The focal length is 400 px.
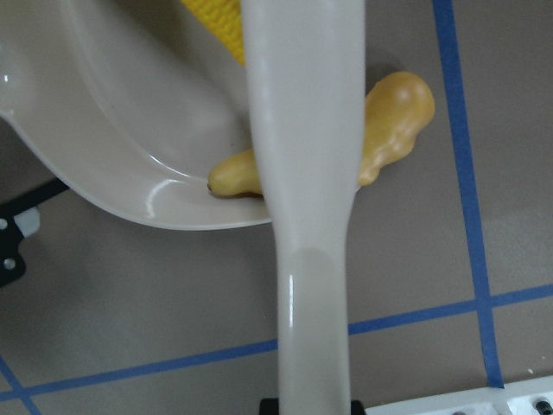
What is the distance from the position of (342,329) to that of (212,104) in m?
0.17

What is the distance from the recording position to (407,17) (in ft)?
0.71

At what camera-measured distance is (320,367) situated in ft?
0.40

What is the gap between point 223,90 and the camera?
0.24 m

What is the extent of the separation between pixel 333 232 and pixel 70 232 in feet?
0.75

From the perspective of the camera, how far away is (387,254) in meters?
0.28

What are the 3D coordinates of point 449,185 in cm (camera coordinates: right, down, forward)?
(10.9, -1.3, 25.3)

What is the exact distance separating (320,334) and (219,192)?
136 millimetres

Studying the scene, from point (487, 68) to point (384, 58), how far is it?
58 millimetres

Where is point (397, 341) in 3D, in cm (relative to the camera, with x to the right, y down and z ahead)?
(9.0, 10.2, 30.1)

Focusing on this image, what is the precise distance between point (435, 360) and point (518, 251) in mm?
105

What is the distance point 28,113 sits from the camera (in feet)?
0.66

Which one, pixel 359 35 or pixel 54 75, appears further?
pixel 54 75

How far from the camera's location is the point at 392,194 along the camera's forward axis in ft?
0.85

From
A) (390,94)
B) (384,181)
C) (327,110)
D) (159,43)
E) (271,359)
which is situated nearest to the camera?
(327,110)

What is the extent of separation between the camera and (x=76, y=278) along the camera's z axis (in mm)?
302

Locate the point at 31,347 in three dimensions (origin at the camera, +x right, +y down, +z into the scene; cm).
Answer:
(-20.5, 11.8, 33.2)

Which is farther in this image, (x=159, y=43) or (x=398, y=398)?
(x=398, y=398)

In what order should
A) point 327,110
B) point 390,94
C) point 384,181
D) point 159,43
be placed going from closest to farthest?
point 327,110
point 390,94
point 159,43
point 384,181

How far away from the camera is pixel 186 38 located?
231 millimetres

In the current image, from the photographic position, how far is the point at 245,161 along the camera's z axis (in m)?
0.23

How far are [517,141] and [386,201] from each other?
84mm

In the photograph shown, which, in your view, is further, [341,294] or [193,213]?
[193,213]
